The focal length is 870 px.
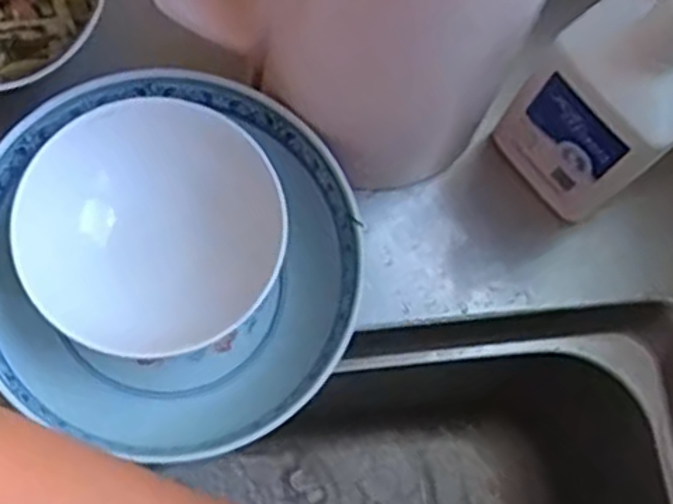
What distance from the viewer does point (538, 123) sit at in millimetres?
528

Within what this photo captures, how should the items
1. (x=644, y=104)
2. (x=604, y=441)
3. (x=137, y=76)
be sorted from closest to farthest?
(x=644, y=104), (x=137, y=76), (x=604, y=441)

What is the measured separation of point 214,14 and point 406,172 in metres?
0.159

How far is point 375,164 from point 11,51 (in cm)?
23.3

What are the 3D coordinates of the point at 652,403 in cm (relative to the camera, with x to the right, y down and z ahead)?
(20.0, 9.7, 57.1)

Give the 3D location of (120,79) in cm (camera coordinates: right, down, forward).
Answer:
(-12.8, -10.2, 51.1)

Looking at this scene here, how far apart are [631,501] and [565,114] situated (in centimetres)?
35.6

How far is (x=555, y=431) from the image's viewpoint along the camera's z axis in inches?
28.16

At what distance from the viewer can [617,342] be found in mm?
577

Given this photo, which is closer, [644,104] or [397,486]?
[644,104]

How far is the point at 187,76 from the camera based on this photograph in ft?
1.700

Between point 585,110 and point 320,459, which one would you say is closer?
point 585,110

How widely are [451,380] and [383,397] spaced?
57 millimetres

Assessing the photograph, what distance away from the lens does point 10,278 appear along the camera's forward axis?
0.489 meters

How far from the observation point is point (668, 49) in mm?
446

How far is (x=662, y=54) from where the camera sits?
1.468 feet

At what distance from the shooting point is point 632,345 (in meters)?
0.575

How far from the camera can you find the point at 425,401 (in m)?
0.724

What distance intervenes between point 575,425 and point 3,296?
0.458 meters

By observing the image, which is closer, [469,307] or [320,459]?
[469,307]

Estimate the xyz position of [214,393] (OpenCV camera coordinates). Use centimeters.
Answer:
(-7.2, 8.3, 50.3)

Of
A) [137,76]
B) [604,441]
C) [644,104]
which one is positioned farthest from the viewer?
[604,441]

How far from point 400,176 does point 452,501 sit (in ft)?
1.003
